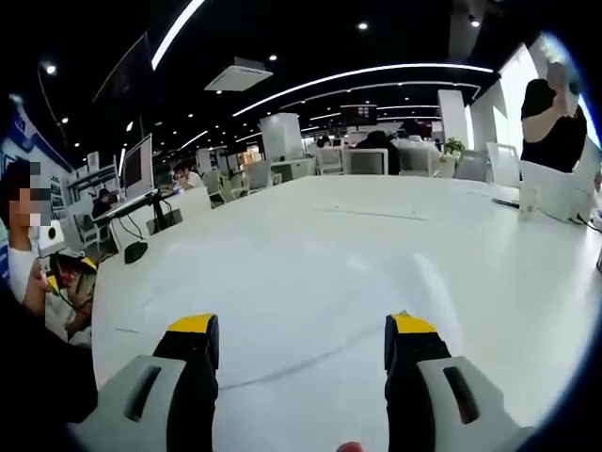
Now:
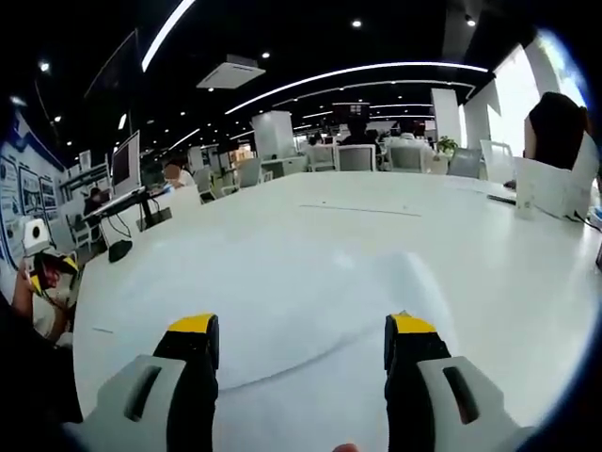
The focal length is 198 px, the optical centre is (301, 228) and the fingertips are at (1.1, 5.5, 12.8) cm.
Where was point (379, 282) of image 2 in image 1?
[389, 284]
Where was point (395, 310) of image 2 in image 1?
[397, 310]
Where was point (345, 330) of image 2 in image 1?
[351, 332]
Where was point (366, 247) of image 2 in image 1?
[376, 250]
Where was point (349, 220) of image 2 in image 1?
[360, 224]
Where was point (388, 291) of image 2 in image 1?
[398, 293]
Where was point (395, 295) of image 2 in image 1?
[405, 295]
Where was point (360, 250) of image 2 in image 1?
[371, 252]
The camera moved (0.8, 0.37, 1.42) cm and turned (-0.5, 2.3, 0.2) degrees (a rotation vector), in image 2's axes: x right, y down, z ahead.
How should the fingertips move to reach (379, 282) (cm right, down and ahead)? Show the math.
Match in image 1: (389, 284)
Lens distortion: small
With the camera's turn undone = (389, 284) rotated by (0.5, -2.3, -0.2) degrees = (380, 281)
Disparity in x = 380 - 379 = 1 px, too small to triangulate
Depth by eye ≈ 19.5 cm
Right of the camera ≈ 8.4 cm
Down from the camera ≈ 5.9 cm
Offset = (right, down, depth) - fingertips = (8.4, 5.9, 19.5) - (1.1, 5.5, 12.8) = (7.3, 0.4, 6.7) cm
Would the fingertips close on that exact spot? no
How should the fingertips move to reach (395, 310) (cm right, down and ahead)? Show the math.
Match in image 1: (397, 310)
Lens distortion: too large to triangulate
Depth by eye ≈ 15.5 cm
Right of the camera ≈ 8.6 cm
Down from the camera ≈ 7.5 cm
Offset = (right, down, depth) - fingertips = (8.6, 7.5, 15.5) - (1.1, 5.5, 12.8) = (7.5, 2.0, 2.7) cm
Would the fingertips close on that exact spot? no
